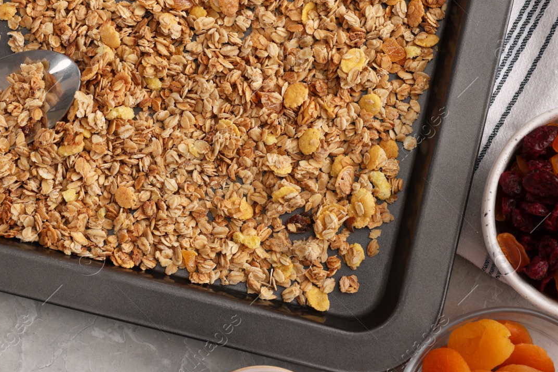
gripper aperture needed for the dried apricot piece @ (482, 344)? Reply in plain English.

Around 1.1 inches across.

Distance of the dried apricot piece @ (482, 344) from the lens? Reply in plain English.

Somewhere near 18.2 inches.

